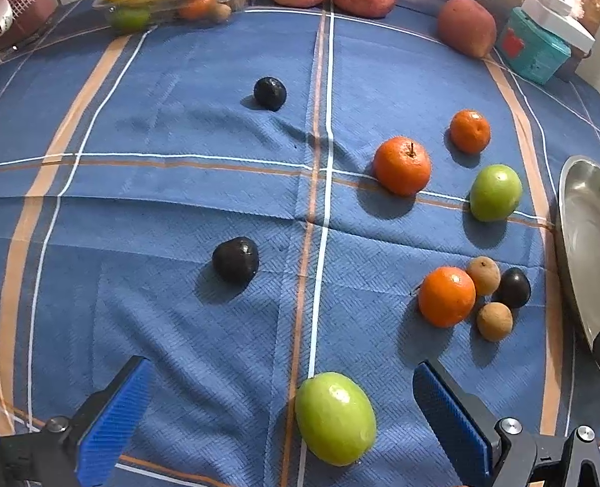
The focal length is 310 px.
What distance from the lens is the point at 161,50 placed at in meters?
0.247

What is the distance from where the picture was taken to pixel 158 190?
194mm

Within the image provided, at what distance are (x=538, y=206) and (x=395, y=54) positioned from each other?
19.9cm

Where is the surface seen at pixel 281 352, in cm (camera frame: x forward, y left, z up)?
(16.7, 1.0, -6.1)

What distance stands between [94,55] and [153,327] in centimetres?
31.7

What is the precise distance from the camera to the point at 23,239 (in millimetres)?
173

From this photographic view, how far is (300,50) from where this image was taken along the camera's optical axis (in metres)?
0.252

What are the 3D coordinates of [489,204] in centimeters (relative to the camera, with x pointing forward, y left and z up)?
(19.0, -13.4, 3.0)

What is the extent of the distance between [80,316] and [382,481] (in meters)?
0.218

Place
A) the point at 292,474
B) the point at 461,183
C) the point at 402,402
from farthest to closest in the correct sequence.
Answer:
the point at 461,183, the point at 402,402, the point at 292,474

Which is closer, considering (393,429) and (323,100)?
(393,429)

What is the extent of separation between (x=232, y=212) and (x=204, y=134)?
0.230ft

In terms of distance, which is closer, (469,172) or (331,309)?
(331,309)

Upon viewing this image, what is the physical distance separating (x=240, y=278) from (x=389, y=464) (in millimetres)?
144

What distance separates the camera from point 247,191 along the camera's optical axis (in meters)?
0.199

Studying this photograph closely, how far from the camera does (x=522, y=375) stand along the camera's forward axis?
0.171 metres

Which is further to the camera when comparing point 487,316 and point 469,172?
point 469,172

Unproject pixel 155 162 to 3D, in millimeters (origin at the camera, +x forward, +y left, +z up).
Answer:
(202, 103, 61)

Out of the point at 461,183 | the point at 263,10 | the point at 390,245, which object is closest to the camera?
the point at 390,245

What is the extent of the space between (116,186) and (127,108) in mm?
82

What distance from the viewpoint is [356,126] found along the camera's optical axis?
0.226 meters

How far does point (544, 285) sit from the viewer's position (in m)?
0.196

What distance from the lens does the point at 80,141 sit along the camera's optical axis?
0.205 meters
